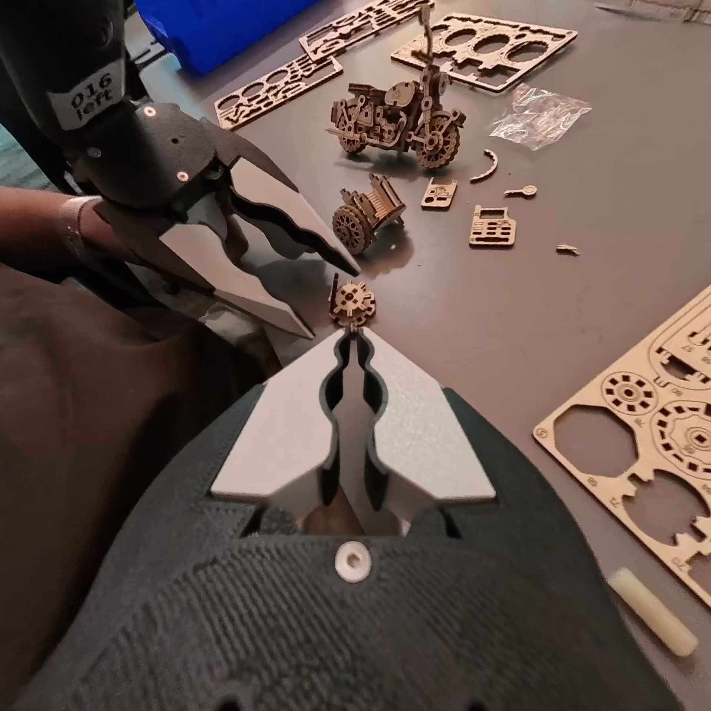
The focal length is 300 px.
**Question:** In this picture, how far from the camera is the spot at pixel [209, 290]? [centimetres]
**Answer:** Its depth is about 17.1 cm.

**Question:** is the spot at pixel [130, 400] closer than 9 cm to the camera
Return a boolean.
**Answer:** False

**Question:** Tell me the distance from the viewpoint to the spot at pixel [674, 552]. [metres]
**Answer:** It's 0.119 m away.

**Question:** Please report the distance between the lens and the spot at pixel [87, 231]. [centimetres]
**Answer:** Estimated at 21.7 cm.

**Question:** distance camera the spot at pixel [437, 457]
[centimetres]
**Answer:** It's roughly 7.2 cm from the lens.

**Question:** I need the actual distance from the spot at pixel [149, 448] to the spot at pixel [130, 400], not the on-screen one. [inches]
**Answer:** Looks like 1.2 in.

